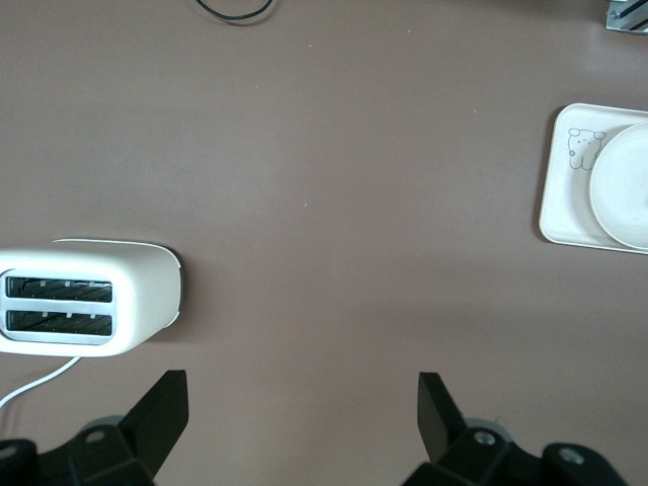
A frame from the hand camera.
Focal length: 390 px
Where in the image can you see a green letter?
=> no green letter visible
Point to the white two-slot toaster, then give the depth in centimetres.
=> (91, 300), 48 cm
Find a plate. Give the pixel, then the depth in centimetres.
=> (629, 198), 63 cm
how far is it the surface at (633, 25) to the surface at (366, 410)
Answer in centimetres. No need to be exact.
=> 74
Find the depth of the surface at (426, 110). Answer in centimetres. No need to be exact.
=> 62
